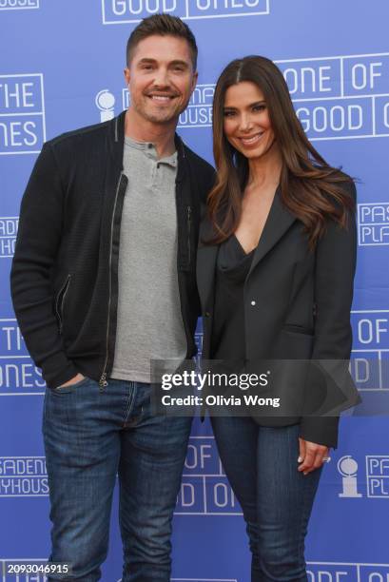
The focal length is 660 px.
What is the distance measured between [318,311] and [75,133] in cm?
85

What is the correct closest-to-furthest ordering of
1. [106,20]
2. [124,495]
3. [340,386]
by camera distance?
[340,386] < [124,495] < [106,20]

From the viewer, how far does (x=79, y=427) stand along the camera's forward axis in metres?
1.81

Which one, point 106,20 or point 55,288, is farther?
point 106,20

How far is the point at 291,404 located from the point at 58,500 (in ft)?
2.34

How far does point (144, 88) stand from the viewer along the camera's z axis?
1.83 meters

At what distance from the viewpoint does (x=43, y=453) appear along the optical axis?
2619 mm

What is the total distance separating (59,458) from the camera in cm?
183

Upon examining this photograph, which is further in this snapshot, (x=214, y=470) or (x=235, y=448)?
(x=214, y=470)

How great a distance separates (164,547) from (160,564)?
54 mm

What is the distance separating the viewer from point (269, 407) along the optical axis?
1724mm

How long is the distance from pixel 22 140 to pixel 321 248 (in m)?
1.37

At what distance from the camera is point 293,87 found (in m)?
2.38

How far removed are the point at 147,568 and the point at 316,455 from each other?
691 mm

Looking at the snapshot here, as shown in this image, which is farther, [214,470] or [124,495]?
[214,470]

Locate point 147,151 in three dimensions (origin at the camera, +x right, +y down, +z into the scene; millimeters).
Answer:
(-134, -401, 1885)

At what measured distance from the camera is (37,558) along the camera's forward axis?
2660mm

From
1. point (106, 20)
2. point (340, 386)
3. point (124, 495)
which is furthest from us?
point (106, 20)

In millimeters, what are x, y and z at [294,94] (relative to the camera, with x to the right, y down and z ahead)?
(364, -715, 2387)

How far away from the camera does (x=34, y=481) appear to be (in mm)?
2639

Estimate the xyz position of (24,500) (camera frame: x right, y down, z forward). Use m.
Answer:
(-0.69, 0.85, 2.65)

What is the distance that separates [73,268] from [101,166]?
296 mm

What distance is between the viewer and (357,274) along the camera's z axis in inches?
95.4
